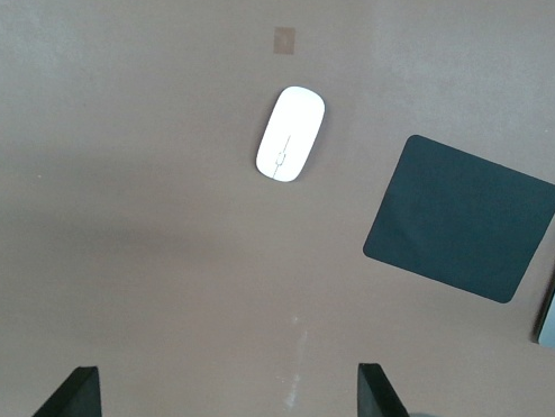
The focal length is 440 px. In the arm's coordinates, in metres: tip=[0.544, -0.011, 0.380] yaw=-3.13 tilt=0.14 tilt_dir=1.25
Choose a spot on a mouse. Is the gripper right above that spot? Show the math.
Mouse: at (296, 118)
Where the gripper would land: (264, 190)
Error right in the picture ≈ 0.040 m
Error up in the picture ≈ 0.088 m
Picture right, in the arm's axes = (cos(yaw), sin(yaw)) = (cos(-3.13), sin(-3.13)) = (-1.000, -0.012)
Picture up, in the arm's axes = (-sin(yaw), cos(yaw)) = (0.012, -1.000)
Move = error right × picture right + error up × picture up = 0.040 × (-1.000, -0.012) + 0.088 × (0.012, -1.000) = (-0.039, -0.088) m
Target = tip + move = (0.544, -0.011) + (-0.039, -0.088) = (0.505, -0.099) m
Length of the move = √((-0.039)² + (-0.088)²) = 0.096 m
Lined up (within 0.02 m)? 0.096 ≥ 0.02, so no
